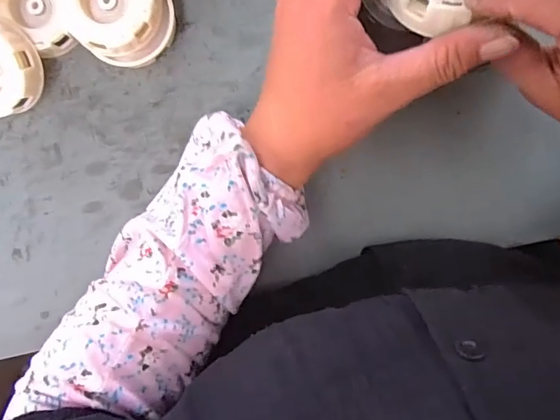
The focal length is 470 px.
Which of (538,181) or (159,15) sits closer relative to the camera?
(159,15)

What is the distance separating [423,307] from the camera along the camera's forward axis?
0.795ft

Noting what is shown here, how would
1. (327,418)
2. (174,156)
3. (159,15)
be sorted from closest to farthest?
1. (327,418)
2. (159,15)
3. (174,156)

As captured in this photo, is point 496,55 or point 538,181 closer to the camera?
point 496,55

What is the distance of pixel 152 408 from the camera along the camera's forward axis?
0.893 ft

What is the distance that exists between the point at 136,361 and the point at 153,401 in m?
0.029

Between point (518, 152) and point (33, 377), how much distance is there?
0.337 metres

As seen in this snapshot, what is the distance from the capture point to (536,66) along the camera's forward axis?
9.60 inches

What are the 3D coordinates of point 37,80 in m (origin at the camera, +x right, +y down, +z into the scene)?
(-0.163, -0.086, 0.300)

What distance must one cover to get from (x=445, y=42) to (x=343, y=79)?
0.049 m

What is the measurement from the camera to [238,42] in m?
0.325

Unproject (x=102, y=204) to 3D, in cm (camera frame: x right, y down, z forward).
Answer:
(-12.9, -0.4, 33.4)

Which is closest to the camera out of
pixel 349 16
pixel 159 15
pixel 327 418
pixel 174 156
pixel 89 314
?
pixel 327 418

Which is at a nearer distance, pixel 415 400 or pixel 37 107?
pixel 415 400

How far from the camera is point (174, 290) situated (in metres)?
0.260

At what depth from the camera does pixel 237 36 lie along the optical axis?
0.324m

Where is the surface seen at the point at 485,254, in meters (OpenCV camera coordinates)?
(0.132, 0.028, 0.322)

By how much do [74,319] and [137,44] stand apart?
0.176 m

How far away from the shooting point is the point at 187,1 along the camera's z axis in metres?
0.319

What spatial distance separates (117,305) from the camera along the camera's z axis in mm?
266

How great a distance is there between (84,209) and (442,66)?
9.90 inches

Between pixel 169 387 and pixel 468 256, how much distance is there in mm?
204

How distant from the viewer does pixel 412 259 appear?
1.040ft
